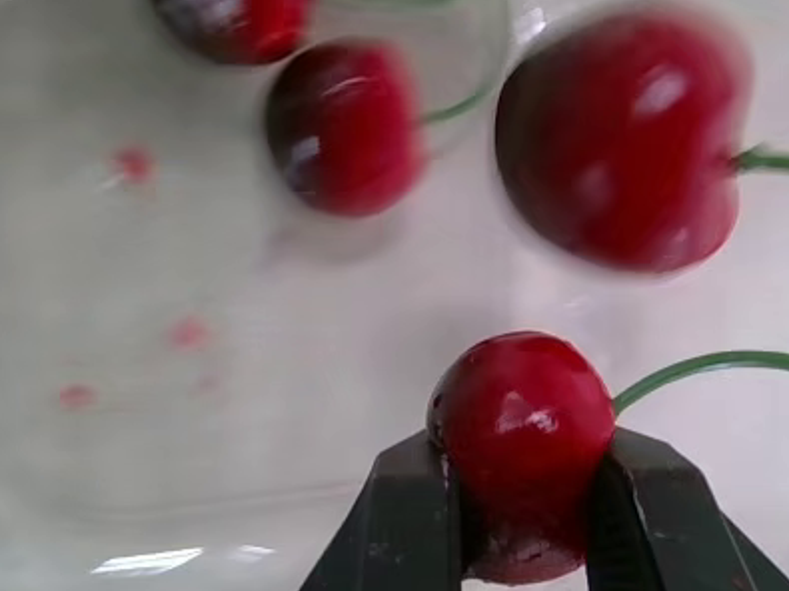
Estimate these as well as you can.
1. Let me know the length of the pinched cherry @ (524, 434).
Roughly 29 mm
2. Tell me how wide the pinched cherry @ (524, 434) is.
Roughly 18 mm
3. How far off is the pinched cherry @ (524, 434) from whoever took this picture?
Roughly 83 mm
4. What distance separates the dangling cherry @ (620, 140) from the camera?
Roughly 86 mm
